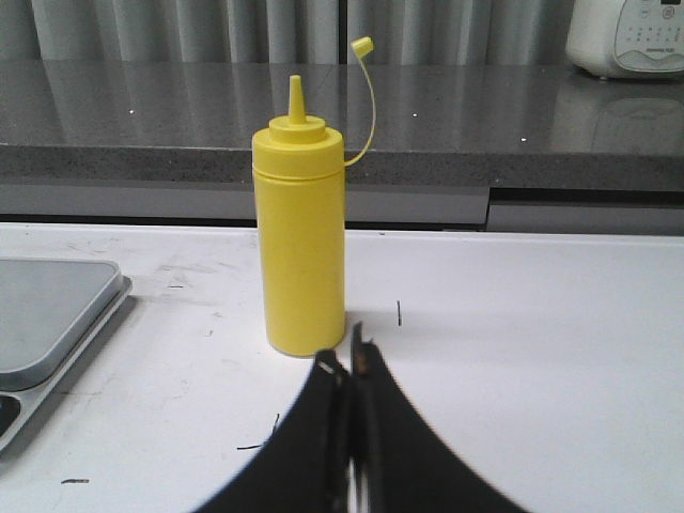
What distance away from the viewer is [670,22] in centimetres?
78.6

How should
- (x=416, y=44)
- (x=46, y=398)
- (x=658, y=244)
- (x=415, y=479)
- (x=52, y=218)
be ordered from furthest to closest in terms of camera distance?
1. (x=416, y=44)
2. (x=52, y=218)
3. (x=658, y=244)
4. (x=46, y=398)
5. (x=415, y=479)

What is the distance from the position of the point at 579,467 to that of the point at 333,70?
0.877m

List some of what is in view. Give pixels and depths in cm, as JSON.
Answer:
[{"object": "bottle", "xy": [301, 243], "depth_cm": 35.4}, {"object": "white appliance", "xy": [626, 33], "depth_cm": 79.9}]

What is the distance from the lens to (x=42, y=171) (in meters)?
0.590

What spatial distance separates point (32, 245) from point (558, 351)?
53.2cm

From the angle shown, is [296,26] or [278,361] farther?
[296,26]

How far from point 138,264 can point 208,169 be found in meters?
0.125

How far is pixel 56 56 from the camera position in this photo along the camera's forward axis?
113.6 centimetres

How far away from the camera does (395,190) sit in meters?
0.583

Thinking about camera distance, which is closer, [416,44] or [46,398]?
[46,398]

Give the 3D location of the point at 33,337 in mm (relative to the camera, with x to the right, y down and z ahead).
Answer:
(-211, 64, 368)

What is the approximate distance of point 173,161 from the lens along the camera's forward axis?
1.874 ft

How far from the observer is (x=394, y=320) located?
44.6 cm

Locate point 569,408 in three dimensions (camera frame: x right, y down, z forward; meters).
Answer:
(0.153, 0.110, 0.353)

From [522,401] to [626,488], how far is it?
0.259 feet

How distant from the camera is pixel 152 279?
1.670ft

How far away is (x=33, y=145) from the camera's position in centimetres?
57.7
